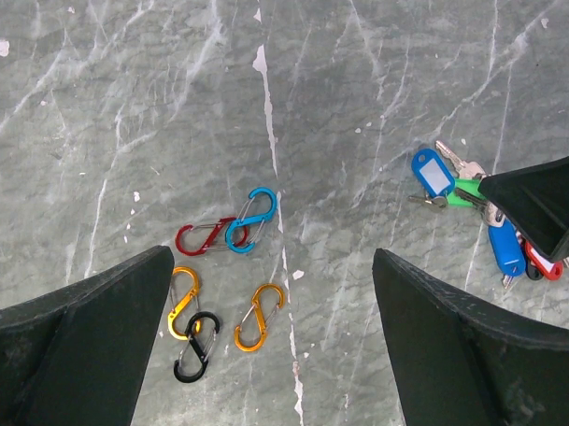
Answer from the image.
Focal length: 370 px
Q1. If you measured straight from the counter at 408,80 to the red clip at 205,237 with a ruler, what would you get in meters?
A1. 0.21 m.

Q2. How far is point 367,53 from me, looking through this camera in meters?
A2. 0.29 m.

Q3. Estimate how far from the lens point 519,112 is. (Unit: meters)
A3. 0.31 m.

